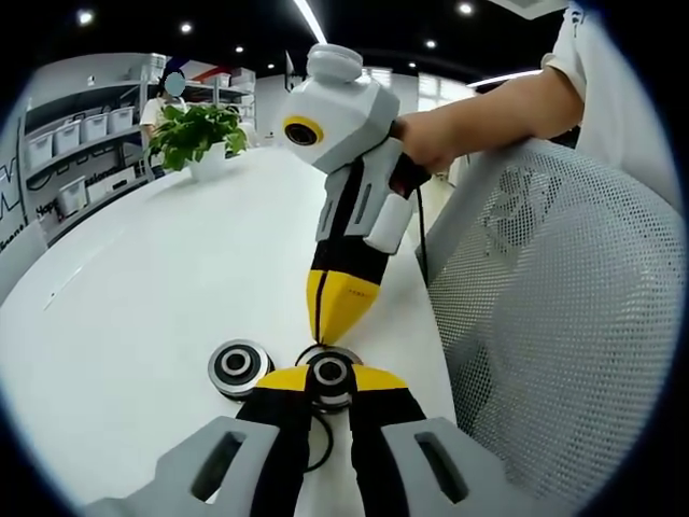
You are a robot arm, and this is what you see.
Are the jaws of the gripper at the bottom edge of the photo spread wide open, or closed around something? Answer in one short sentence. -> The jaws are closed around a small round part.
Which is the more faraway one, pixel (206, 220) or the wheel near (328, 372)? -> pixel (206, 220)
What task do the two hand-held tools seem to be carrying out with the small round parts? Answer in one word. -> Assembly
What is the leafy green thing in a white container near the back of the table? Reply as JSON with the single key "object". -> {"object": "potted plant"}
